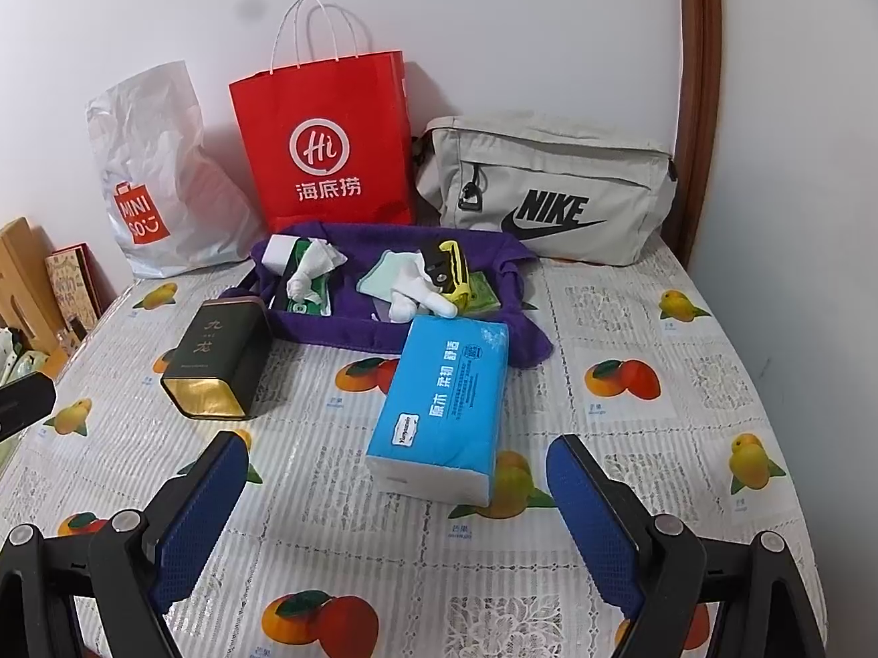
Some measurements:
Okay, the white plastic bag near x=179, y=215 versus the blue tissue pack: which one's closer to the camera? the blue tissue pack
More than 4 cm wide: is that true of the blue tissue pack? yep
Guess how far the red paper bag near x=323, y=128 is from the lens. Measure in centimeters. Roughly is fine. 51 cm
